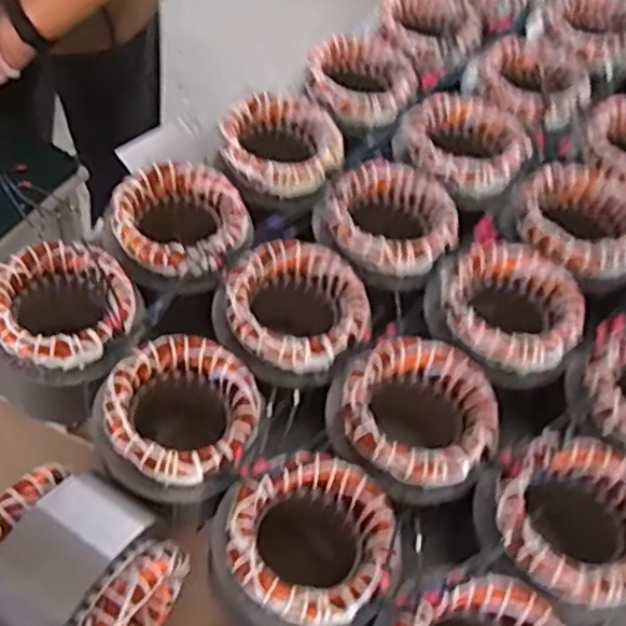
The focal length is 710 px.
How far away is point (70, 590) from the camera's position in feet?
1.550

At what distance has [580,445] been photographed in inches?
24.71

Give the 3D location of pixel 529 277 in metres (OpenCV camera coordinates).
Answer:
(0.215, -0.033, 0.753)

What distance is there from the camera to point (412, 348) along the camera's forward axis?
26.06 inches

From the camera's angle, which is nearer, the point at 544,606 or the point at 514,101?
the point at 544,606

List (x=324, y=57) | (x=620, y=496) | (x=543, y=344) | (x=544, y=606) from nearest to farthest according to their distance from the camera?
(x=544, y=606) < (x=620, y=496) < (x=543, y=344) < (x=324, y=57)

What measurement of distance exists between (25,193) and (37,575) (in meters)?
0.664

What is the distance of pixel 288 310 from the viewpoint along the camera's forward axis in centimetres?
80.7

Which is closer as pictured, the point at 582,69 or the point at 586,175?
the point at 586,175

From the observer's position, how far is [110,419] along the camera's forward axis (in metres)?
0.573

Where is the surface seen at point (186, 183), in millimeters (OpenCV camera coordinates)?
(-134, -135, 752)

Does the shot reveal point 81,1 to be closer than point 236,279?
No

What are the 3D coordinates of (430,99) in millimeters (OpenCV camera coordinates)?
(134, -247, 880)

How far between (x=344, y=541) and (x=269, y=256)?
0.279m

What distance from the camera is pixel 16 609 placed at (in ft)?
1.541

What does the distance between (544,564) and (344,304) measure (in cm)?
28.4

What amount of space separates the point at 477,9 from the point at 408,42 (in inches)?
5.79

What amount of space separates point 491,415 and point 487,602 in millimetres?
161

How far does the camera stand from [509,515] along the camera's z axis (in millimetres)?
581

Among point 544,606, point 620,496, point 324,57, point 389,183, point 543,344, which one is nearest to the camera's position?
point 544,606

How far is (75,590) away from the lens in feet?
1.552

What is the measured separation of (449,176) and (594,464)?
0.349 m

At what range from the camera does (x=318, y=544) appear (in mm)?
649
